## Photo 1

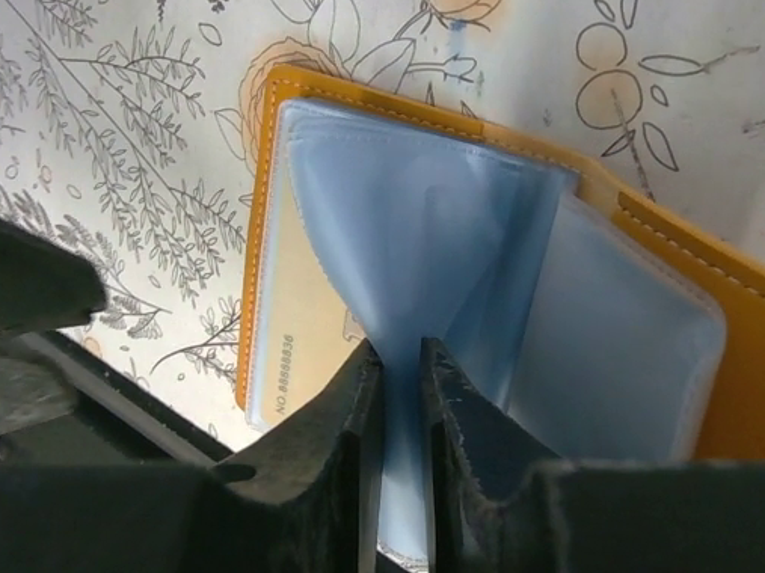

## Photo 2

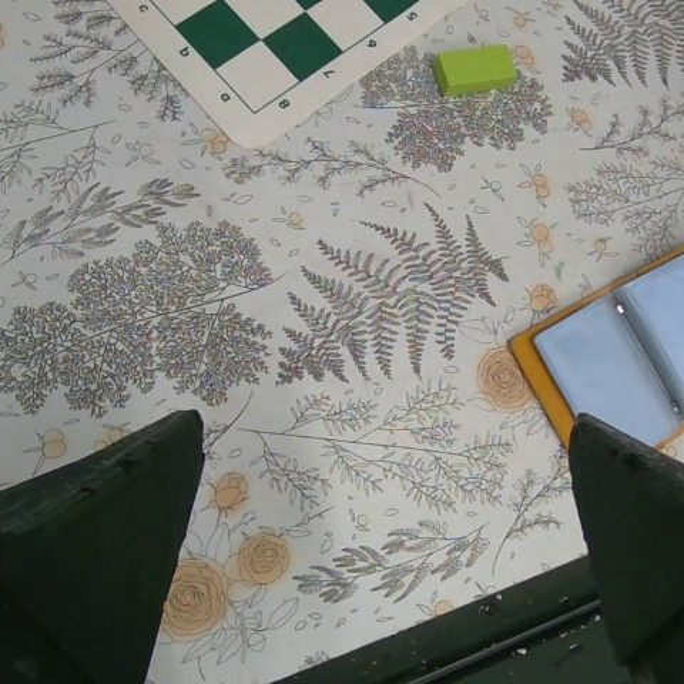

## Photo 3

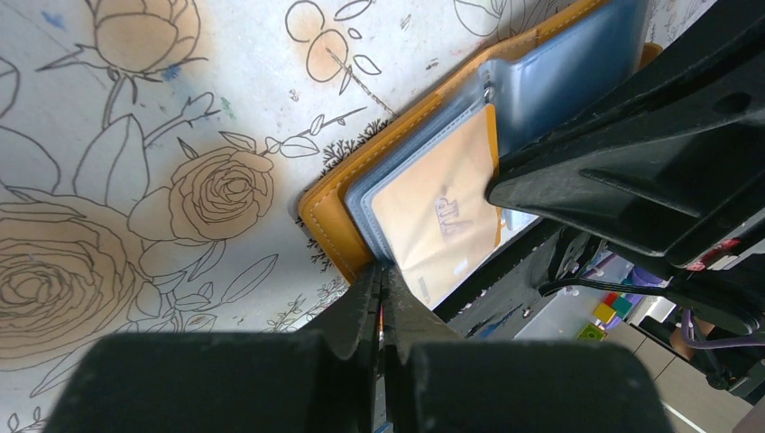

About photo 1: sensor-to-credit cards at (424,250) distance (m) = 0.139
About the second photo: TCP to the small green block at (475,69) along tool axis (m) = 0.310
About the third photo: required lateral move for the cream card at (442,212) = right
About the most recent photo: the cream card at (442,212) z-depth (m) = 0.143
